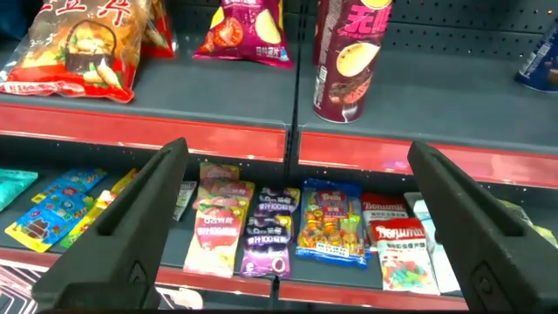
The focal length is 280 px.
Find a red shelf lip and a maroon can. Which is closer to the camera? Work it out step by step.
Red shelf lip: pixel (231, 140), depth ≈ 34.0 cm
Maroon can: pixel (355, 22), depth ≈ 27.5 cm
Depths: 27.5 < 34.0
Closer: maroon can
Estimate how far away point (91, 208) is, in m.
0.710
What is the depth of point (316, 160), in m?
0.342
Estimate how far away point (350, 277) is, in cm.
62.1
